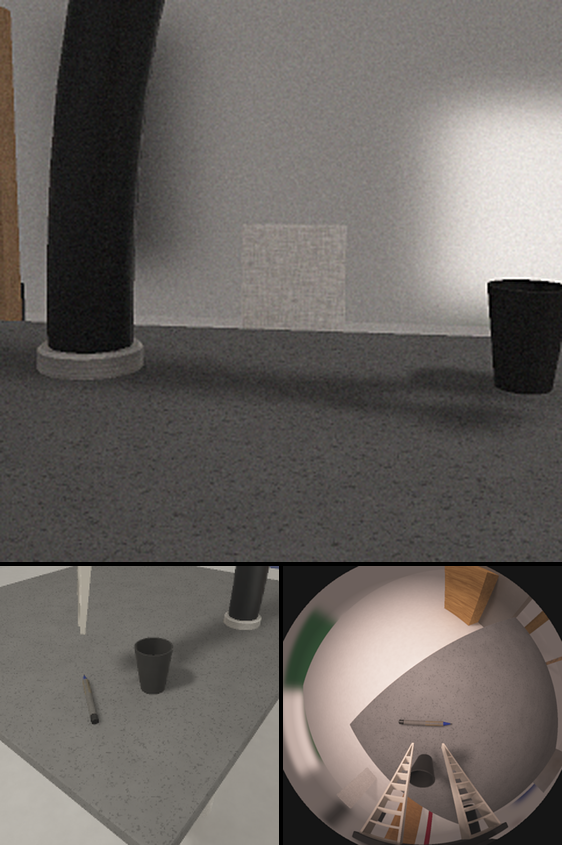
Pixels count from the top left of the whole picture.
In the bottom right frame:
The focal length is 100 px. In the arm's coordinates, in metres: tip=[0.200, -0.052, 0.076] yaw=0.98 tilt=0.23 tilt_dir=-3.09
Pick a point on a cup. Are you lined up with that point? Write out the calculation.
Cup: at (421, 775)
Where the gripper would land: (431, 725)
Offset right in the image ~ -0.015 m
Offset up in the image ~ -0.138 m
Image right, in the arm's axes = (cos(yaw), sin(yaw)) = (cos(0.98), sin(0.98)) = (0.557, 0.830)
Image up, in the arm's axes = (-sin(yaw), cos(yaw)) = (-0.830, 0.557)
Move = offset right * image right + offset up * image up = -0.015 * (0.557, 0.830) + (-0.138) * (-0.830, 0.557) = (0.106, -0.089) m
New position = tip + move = (0.200, -0.052) + (0.106, -0.089) = (0.306, -0.141) m
Distance to move = sqrt(0.106**2 + (-0.089)**2) = 0.138 m
Lined up (within 0.02 m)? 0.138 >= 0.02, so no
